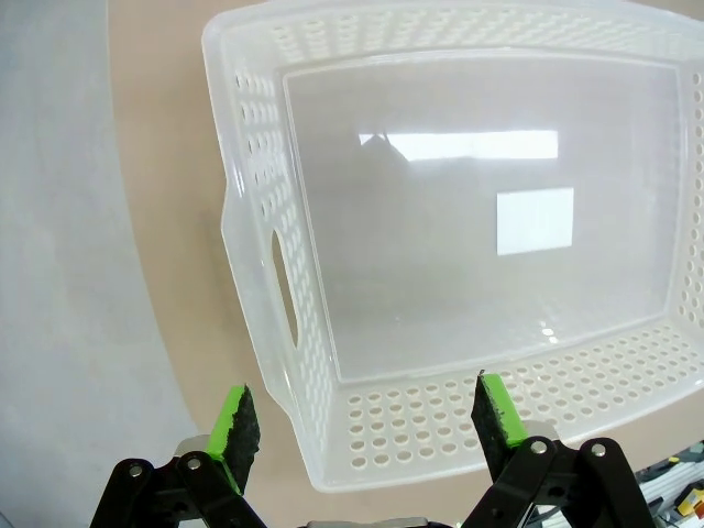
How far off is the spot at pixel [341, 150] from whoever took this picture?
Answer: 19.3 centimeters
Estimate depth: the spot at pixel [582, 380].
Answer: 21.3 centimeters
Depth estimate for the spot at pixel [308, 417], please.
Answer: 17.3 centimeters
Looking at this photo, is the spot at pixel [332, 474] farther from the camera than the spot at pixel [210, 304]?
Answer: No
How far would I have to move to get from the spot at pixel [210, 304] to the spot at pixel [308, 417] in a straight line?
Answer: 9.2 centimeters
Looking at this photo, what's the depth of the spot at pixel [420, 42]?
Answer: 16.2 centimeters
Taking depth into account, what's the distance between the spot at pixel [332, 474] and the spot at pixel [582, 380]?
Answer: 16.0 centimeters
